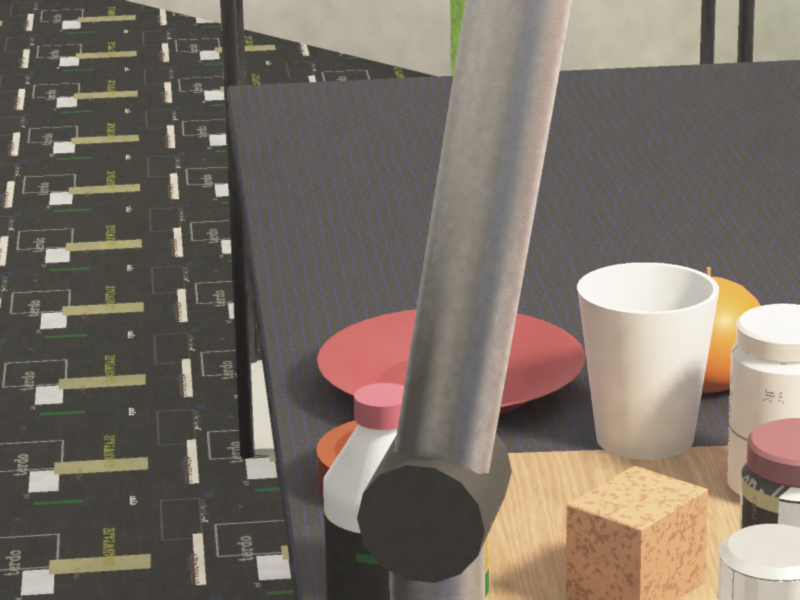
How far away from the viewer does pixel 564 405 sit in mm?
1679

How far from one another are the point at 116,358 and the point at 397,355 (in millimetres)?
1726

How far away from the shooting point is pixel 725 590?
1190 mm

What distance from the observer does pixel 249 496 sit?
3.027m

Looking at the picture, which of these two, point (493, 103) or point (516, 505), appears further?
point (516, 505)

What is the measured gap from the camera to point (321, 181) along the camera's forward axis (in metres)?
2.111

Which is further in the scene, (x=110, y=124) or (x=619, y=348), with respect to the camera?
(x=110, y=124)

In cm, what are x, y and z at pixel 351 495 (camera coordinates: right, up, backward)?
(-2.5, -9.9, -129.9)

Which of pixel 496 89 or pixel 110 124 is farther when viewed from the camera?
pixel 110 124

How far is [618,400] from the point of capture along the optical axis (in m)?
1.584

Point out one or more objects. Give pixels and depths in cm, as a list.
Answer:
- cup [646, 354]: 156.2 cm

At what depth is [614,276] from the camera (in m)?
1.624

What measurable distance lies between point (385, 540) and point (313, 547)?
0.317 metres

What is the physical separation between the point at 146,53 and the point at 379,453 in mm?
3585

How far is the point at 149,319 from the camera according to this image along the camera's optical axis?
11.670ft

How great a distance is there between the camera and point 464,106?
1111 mm

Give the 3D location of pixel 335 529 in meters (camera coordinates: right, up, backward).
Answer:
(-0.033, -0.118, -1.312)

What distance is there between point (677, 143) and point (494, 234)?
1.085 m
